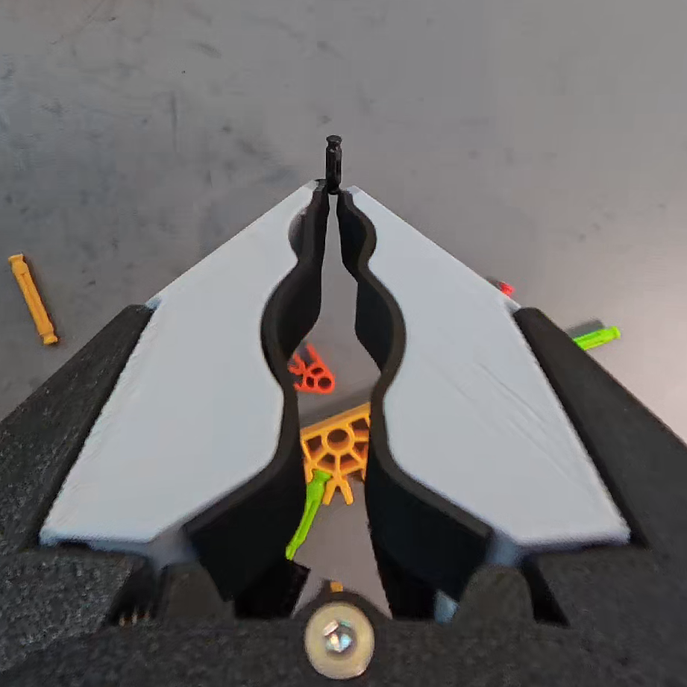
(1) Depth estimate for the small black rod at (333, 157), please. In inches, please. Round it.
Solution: Around 6 in
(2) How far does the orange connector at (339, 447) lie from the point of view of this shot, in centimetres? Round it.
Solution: Around 18 cm
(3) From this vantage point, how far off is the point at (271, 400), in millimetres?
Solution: Around 82 mm
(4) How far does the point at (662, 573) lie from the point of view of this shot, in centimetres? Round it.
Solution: Around 7 cm
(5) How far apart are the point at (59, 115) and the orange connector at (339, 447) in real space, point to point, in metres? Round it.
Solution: Around 0.12 m
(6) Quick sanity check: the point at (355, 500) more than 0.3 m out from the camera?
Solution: No
